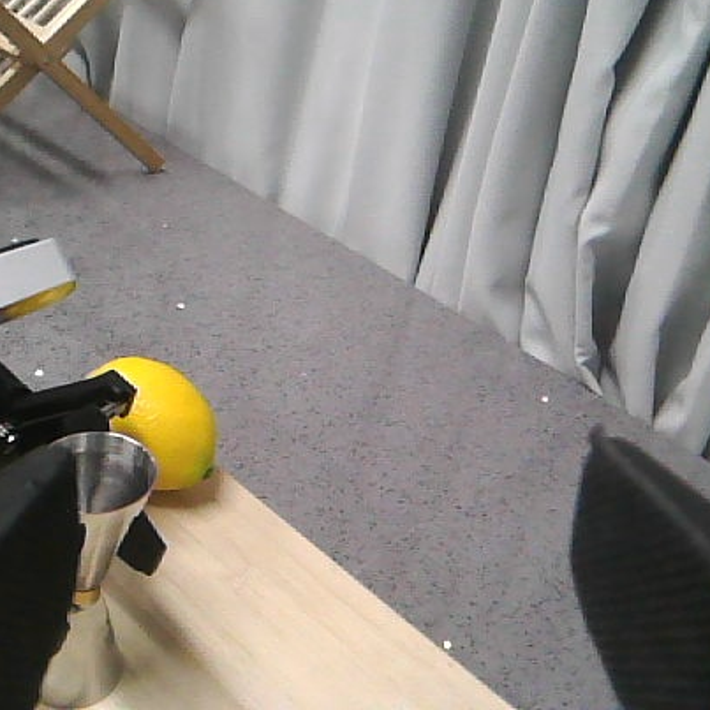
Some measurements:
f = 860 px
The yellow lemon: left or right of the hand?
left
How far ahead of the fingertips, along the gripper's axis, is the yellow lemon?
About 303 mm.
